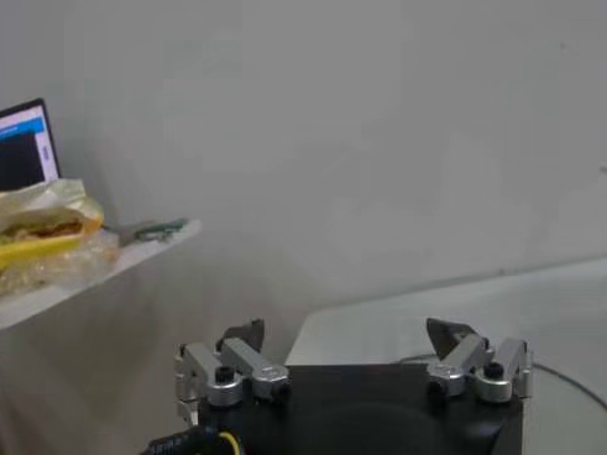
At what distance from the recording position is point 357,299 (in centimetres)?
71.6

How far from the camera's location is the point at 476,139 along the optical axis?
2.006 feet

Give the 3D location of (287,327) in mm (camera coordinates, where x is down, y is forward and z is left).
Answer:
(185, 758, 29)

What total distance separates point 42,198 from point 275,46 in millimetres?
421

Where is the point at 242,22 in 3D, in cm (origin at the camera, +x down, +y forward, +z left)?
(-32.7, 65.6, 9.6)

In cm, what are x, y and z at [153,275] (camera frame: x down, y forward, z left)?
(9.3, 80.3, 29.0)

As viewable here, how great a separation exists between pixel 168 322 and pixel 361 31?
2.085 ft

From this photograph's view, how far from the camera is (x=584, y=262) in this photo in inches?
23.34

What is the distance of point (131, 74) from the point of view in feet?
2.37

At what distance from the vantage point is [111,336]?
2.817 ft

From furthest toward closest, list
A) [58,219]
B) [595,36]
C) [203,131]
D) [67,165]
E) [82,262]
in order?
1. [67,165]
2. [203,131]
3. [595,36]
4. [58,219]
5. [82,262]

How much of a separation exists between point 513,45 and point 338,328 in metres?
0.49

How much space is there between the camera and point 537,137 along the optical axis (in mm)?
591

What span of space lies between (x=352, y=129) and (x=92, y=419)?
0.85 m

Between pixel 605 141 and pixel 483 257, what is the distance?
0.797ft

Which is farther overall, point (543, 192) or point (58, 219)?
point (543, 192)

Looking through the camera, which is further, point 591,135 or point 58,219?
point 591,135

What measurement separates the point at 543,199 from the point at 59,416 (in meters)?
1.09

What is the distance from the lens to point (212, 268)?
2.525ft

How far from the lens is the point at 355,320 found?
612 millimetres

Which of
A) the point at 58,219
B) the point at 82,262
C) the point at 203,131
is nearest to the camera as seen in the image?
the point at 82,262

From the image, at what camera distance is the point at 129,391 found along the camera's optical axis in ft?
2.88
